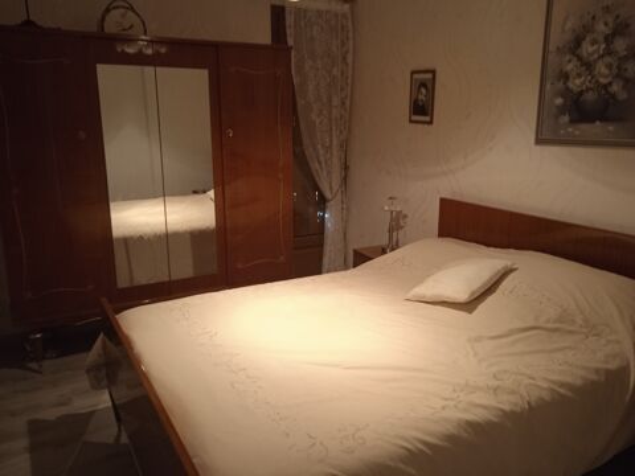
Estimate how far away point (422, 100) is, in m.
3.34
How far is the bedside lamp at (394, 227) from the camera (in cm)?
361.1
